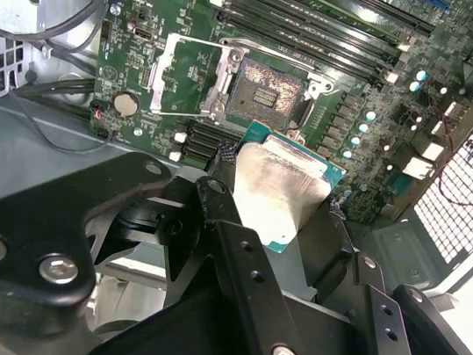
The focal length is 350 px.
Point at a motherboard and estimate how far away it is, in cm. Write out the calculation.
Pixel: (353, 78)
Endpoints: (93, 112), (463, 112)
Size in pixels = 463 - 93 = 370 px
True size ≈ 31.5 cm
Distance = focal length × true size / size in pixels = 350 × 31.5 / 370 = 29.8 cm
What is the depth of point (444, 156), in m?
0.302
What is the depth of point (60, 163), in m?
0.280
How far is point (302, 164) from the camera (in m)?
0.144
